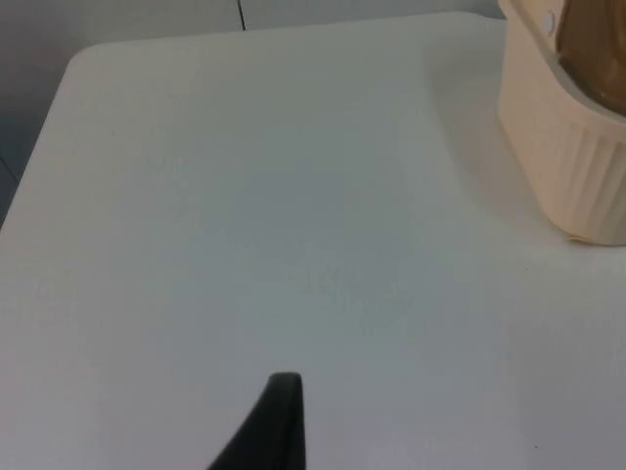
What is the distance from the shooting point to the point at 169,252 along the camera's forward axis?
0.514 m

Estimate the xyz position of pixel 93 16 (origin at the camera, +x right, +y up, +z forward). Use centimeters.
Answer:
(-27.0, 27.8, 73.4)

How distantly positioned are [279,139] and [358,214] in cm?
13.3

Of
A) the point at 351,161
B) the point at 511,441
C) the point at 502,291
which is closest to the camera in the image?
the point at 511,441

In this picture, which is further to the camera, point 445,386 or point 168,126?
point 168,126

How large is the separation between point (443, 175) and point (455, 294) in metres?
0.134

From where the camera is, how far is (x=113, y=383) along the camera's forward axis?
434 millimetres

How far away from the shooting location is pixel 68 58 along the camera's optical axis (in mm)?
776

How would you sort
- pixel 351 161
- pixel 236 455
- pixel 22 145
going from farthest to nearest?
pixel 22 145
pixel 351 161
pixel 236 455

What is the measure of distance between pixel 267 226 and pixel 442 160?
17.8cm

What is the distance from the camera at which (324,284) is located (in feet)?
1.570

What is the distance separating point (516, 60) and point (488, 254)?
0.168 metres

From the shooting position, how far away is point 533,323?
0.441m

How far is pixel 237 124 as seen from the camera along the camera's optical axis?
62.4 cm

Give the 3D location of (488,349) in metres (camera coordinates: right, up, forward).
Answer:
(0.123, -0.074, 0.430)

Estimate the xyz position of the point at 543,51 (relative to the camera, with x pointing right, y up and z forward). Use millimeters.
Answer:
(170, 145, 453)

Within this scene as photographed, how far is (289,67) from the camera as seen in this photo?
687 millimetres

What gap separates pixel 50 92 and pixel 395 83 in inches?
18.67

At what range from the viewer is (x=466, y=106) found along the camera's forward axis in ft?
2.018

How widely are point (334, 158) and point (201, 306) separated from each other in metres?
0.200

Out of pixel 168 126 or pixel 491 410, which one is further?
pixel 168 126

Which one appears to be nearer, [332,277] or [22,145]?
[332,277]

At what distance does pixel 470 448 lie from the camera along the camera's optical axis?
1.261 ft
